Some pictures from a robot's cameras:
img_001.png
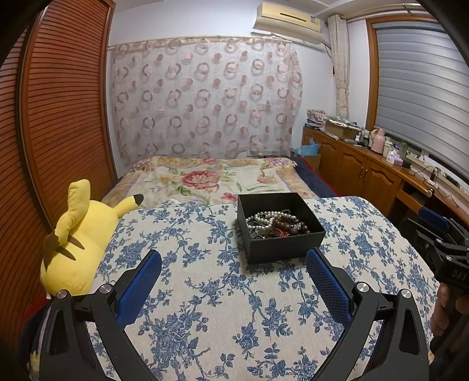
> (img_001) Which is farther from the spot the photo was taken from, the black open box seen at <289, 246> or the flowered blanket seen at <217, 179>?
the flowered blanket
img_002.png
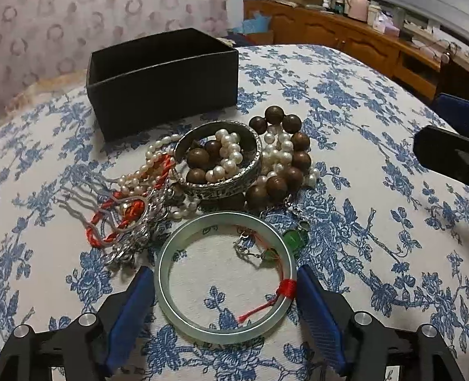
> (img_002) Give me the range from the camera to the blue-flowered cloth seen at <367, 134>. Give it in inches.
8.4 inches
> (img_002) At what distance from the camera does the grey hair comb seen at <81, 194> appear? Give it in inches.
6.2 inches
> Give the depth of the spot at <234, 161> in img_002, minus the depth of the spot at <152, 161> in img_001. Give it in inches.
-45.3 inches
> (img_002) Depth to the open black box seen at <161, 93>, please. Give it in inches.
7.4 inches
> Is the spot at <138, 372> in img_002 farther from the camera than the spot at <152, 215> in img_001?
no
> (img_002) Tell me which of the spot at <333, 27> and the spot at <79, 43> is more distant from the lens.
the spot at <79, 43>
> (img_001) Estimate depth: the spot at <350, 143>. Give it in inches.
57.8 inches
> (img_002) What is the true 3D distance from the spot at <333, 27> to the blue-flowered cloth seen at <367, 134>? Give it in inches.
56.9 inches
